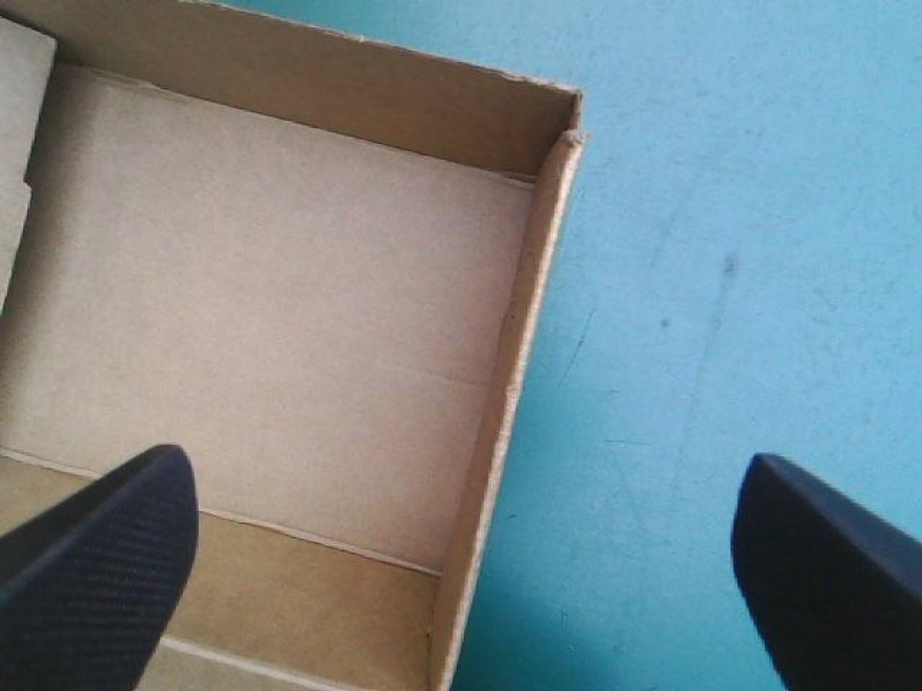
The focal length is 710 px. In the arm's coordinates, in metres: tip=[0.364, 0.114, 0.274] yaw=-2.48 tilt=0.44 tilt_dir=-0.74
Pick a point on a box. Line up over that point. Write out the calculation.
Box: pixel (283, 252)
Where the gripper would land: (491, 420)
Gap right in the image ≈ -0.094 m
Gap up in the image ≈ 0.071 m
Image right, in the arm's axes = (cos(yaw), sin(yaw)) = (cos(-2.48), sin(-2.48)) = (-0.789, -0.614)
Image up, in the arm's axes = (-sin(yaw), cos(yaw)) = (0.614, -0.789)
Move = gap right × image right + gap up × image up = -0.094 × (-0.789, -0.614) + 0.071 × (0.614, -0.789) = (0.118, 0.002) m
Goal = tip + move = (0.364, 0.114) + (0.118, 0.002) = (0.482, 0.116) m
Distance to move = √(0.118² + 0.002²) = 0.118 m
Lined up already (within 0.02 m)? 0.118 ≥ 0.02, so no
